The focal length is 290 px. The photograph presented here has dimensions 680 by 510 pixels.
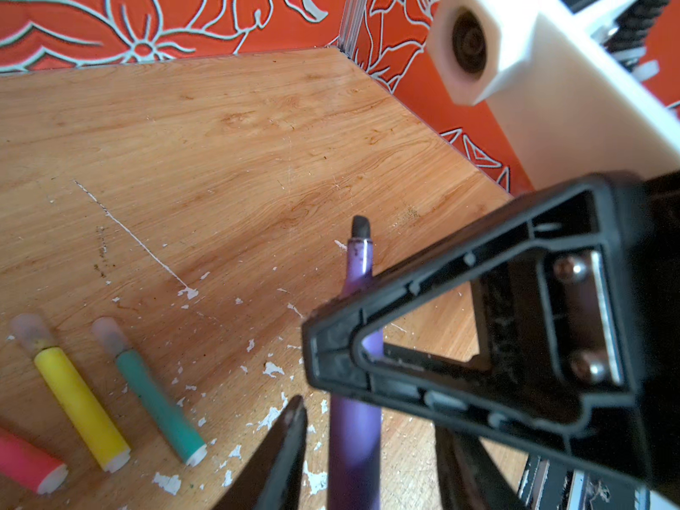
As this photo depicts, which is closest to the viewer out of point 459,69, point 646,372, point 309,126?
point 646,372

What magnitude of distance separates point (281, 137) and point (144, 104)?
0.601ft

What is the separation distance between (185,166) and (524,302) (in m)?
0.40

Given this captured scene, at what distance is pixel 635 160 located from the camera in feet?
0.24

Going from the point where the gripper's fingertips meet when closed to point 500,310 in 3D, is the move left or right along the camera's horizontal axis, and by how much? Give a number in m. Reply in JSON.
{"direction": "right", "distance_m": 0.042}

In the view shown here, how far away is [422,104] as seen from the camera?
0.67 metres

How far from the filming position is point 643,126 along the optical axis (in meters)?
0.07

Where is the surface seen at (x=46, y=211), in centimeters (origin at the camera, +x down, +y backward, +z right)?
(-4.0, -30.4, -28.2)

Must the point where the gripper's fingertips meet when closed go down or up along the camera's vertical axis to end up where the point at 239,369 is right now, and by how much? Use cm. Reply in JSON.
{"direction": "down", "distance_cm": 4.8}

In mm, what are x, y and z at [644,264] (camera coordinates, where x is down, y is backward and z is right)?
(2, -61, 72)

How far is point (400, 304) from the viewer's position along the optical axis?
0.247 feet

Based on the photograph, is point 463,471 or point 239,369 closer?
point 463,471

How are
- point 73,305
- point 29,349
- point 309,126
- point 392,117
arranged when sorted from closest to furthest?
point 29,349 < point 73,305 < point 309,126 < point 392,117

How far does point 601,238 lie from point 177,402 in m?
0.29

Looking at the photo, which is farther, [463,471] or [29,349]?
[29,349]

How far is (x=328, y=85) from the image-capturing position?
57.6 cm

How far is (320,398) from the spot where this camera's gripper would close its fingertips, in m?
0.19

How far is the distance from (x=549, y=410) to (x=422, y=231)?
371 millimetres

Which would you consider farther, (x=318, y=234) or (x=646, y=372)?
(x=318, y=234)

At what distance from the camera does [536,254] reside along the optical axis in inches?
2.72

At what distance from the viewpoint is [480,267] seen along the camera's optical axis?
7.0 centimetres

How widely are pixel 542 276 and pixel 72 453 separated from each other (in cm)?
30.5

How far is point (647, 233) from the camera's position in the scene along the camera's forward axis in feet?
0.20

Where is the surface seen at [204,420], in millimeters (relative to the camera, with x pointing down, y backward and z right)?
(124, -245, -107)

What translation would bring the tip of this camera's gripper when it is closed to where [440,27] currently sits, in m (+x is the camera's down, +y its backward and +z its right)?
(-0.127, -0.006, 0.030)

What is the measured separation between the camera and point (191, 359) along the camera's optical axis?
266mm

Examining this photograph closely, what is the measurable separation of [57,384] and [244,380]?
12.5 cm
